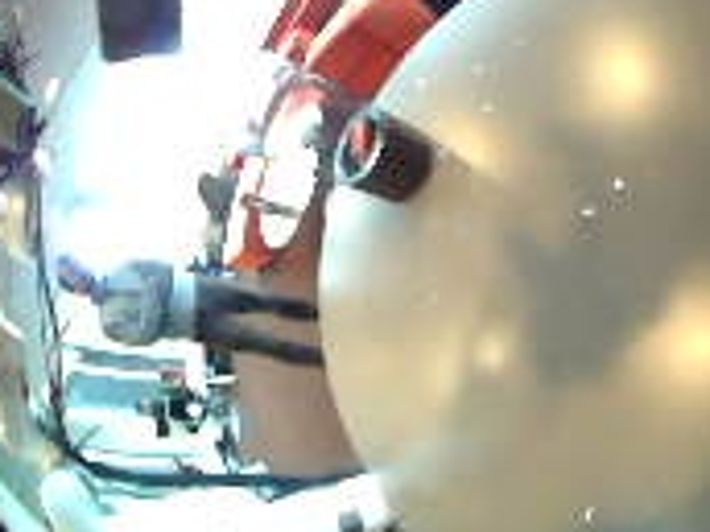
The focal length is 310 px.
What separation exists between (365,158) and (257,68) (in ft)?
0.604

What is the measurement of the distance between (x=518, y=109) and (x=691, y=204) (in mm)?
225

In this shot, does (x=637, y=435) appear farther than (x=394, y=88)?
No

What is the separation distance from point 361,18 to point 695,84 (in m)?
1.419

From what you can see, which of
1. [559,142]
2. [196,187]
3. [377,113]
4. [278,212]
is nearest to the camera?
[559,142]

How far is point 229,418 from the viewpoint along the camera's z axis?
476.3 centimetres

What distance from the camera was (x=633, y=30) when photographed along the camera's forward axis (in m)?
0.169

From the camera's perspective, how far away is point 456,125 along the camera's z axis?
0.382m

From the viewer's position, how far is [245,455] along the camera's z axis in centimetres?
418.4

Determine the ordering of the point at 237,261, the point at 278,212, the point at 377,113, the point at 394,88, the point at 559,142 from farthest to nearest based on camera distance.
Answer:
1. the point at 237,261
2. the point at 278,212
3. the point at 394,88
4. the point at 377,113
5. the point at 559,142

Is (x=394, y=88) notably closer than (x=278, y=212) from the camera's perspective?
Yes

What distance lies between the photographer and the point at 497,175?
31.9 cm

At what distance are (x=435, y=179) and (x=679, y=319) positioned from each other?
336 mm

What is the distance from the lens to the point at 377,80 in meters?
1.547

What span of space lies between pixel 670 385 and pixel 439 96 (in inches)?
18.50

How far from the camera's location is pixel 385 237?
48.7 cm

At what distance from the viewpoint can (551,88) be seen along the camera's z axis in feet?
0.850

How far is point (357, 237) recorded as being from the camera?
55.8 centimetres

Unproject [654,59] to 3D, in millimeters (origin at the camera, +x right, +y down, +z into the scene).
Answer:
(270, -197, 156)

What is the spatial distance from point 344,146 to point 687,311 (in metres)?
0.415

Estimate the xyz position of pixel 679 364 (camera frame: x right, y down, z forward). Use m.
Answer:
(0.240, 0.094, 0.150)

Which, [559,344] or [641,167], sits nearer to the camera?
[641,167]

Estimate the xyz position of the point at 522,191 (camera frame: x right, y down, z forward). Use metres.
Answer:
(0.174, -0.078, 0.288)
